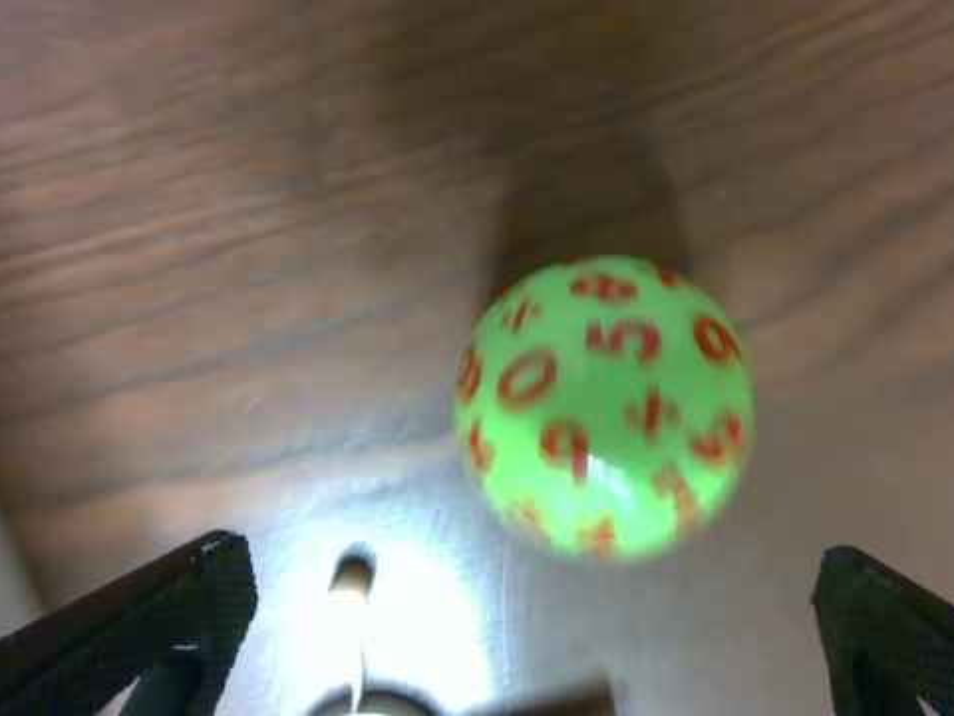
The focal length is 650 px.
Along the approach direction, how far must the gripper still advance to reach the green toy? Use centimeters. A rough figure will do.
3
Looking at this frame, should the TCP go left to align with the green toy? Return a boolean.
False
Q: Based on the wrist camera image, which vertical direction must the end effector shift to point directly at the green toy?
up
